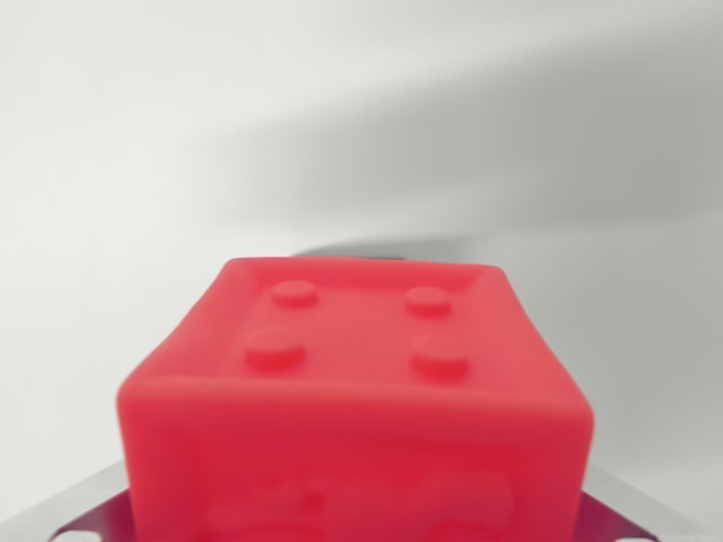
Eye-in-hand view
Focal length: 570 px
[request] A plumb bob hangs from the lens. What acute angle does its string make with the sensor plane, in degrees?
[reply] 74
